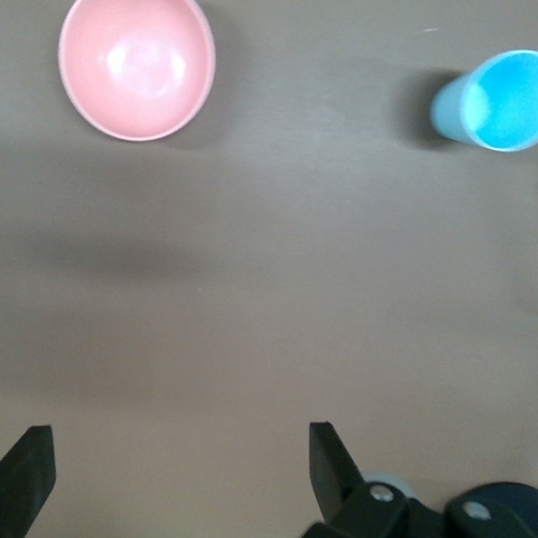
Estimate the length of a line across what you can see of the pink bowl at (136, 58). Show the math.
Real size ~ 13.4 cm
Edges: (59, 70), (214, 70)
Apparent size = 214 - 59 = 155 px
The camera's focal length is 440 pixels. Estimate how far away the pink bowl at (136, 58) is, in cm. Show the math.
Distance from the camera = focal length * real size / apparent size = 440 * 13.4 / 155 = 38.0 cm
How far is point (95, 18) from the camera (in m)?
0.377
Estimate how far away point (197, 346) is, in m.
0.503
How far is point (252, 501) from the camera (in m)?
0.563
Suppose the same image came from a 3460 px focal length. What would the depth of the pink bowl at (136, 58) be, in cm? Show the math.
Distance from the camera = focal length * real size / apparent size = 3460 * 13.4 / 155 = 299.1 cm
